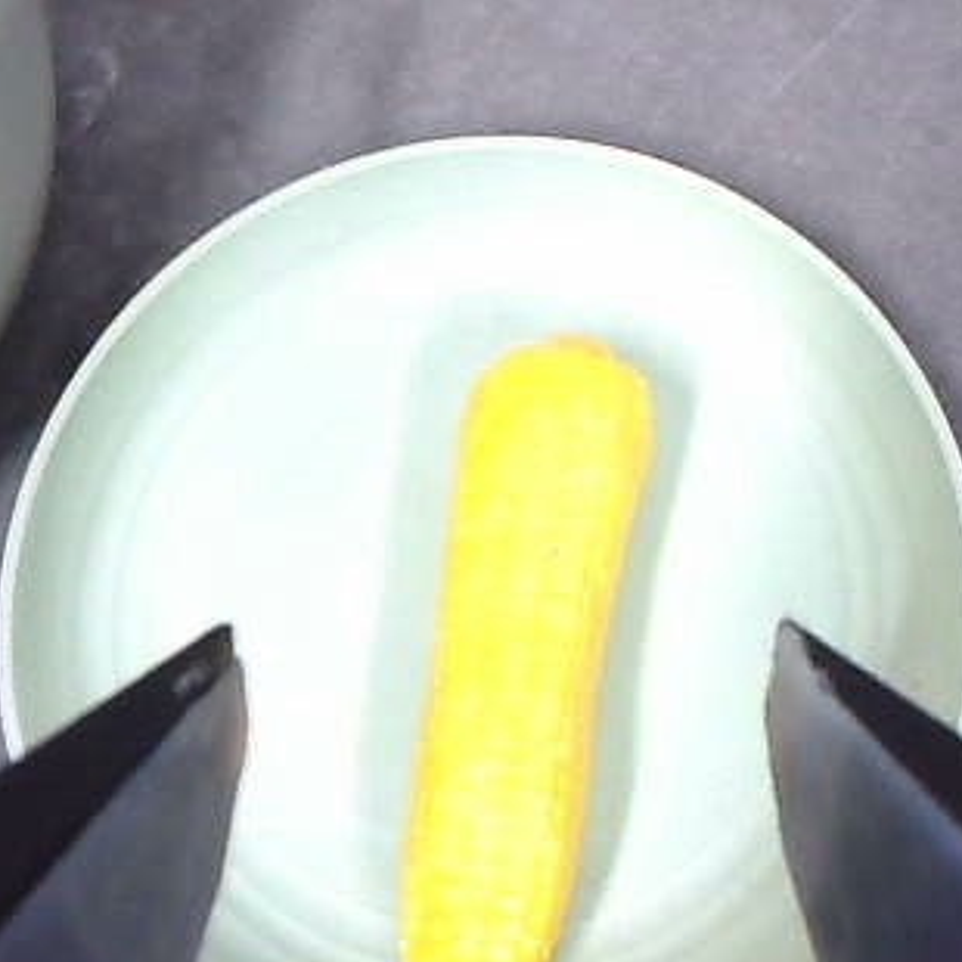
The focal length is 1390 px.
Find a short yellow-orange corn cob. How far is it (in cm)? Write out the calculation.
Pixel: (525, 674)
Endpoints: (431, 671), (596, 701)
Span in the image = sqrt((596 - 431)**2 + (701 - 671)**2) = 168 px
Actual span ~ 3.2 cm
Distance from the camera = focal length * actual span / span in the image = 1390 * 3.2 / 168 = 26.5 cm
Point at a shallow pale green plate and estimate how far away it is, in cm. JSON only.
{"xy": [234, 457], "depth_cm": 31.9}
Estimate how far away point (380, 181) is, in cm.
31.8
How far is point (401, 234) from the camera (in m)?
0.323
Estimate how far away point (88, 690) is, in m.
0.299
